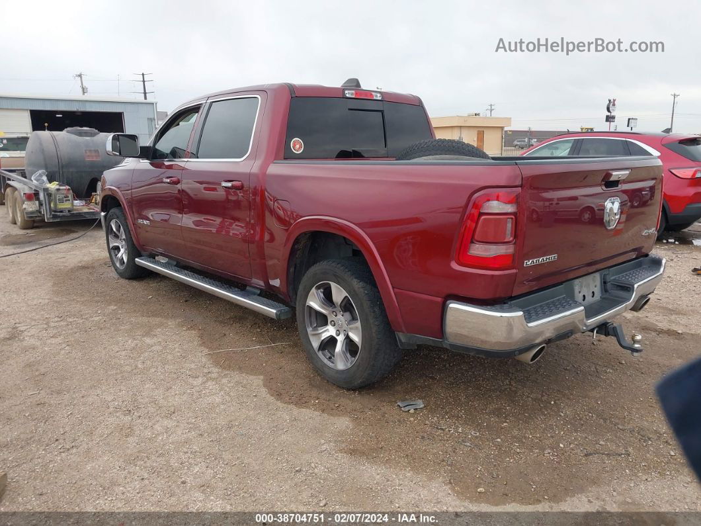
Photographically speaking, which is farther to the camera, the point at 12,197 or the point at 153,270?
the point at 12,197

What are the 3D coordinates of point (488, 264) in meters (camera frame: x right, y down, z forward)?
(0.68, 0.01, 2.63)

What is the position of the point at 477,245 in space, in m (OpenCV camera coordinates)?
(0.63, -0.08, 2.64)

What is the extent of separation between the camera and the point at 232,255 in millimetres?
4312

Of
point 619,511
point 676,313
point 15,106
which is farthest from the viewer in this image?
point 15,106

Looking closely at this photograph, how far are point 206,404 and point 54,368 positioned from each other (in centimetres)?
141

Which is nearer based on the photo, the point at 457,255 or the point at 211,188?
the point at 457,255

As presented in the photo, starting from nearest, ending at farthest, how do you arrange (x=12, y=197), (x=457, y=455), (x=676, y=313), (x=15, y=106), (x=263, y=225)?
(x=457, y=455)
(x=263, y=225)
(x=676, y=313)
(x=12, y=197)
(x=15, y=106)

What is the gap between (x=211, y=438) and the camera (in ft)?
10.1

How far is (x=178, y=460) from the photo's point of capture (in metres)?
2.87

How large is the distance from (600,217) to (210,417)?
260 cm

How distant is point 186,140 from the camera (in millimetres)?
4910

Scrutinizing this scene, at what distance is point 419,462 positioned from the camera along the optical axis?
9.30 feet

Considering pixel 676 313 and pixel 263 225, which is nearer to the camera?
pixel 263 225

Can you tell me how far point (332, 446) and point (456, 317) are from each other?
39.8 inches

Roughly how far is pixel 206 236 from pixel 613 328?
3.15 m

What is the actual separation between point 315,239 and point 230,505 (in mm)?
1859

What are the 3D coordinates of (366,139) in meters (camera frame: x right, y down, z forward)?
(0.13, -1.02, 4.46)

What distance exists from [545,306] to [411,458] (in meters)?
1.09

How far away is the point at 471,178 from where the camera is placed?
2.62m

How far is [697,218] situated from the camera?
7828 mm

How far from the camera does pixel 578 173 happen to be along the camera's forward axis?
9.27 feet

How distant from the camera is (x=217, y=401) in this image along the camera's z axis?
351cm
